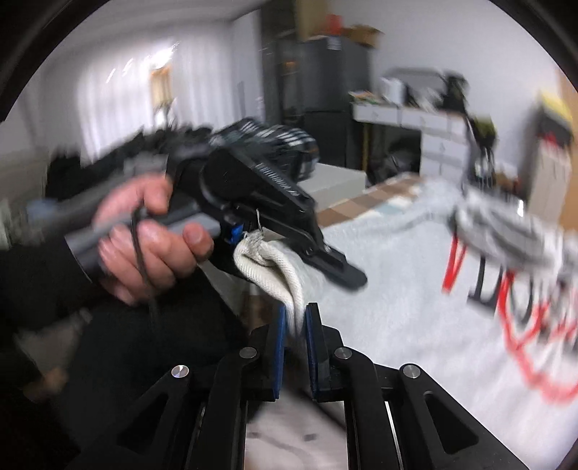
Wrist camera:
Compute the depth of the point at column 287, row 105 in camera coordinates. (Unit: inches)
about 81.2 inches

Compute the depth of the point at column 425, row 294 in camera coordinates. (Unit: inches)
about 8.1 inches

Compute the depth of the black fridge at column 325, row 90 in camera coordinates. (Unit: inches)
about 62.0 inches

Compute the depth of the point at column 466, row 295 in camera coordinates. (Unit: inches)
about 7.6 inches

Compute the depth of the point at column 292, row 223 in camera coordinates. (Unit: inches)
about 6.2 inches

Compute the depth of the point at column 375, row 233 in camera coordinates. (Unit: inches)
about 12.2 inches

